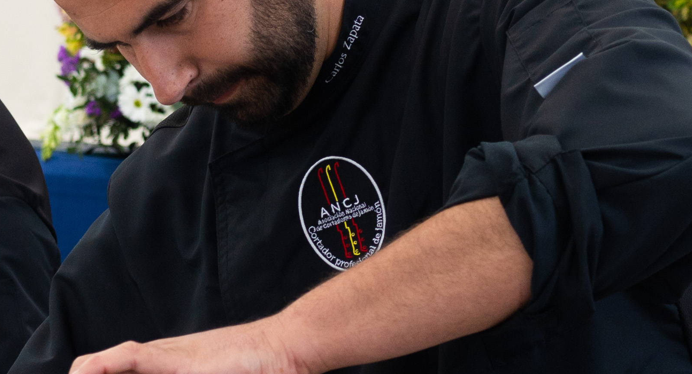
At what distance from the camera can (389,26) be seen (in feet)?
3.91

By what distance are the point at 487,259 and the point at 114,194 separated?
25.1 inches

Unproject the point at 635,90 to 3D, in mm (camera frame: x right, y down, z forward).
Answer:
(201, -67, 886)

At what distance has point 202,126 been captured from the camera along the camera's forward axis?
130 centimetres

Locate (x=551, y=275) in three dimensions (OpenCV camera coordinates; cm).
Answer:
(13, 6, 80)

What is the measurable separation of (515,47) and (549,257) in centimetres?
28

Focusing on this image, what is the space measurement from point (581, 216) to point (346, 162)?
0.40 meters

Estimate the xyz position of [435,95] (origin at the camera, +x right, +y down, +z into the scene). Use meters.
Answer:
(0.08, -0.08, 1.15)

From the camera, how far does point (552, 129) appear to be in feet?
2.86

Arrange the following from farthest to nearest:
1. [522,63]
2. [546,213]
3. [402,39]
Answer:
1. [402,39]
2. [522,63]
3. [546,213]

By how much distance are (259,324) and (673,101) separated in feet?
1.06

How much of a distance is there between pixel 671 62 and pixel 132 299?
2.01ft

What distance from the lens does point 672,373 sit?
1063mm

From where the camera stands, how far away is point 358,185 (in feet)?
3.83

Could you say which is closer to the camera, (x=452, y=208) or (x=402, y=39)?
(x=452, y=208)

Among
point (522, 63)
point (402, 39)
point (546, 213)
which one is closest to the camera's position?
point (546, 213)

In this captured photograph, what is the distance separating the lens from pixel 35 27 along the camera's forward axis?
3432mm

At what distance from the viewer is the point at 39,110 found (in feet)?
11.2

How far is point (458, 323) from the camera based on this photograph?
82 centimetres

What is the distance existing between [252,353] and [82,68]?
2.33 meters

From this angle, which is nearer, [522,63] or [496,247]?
[496,247]

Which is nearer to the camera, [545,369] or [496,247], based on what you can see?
[496,247]

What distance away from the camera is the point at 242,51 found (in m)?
1.08
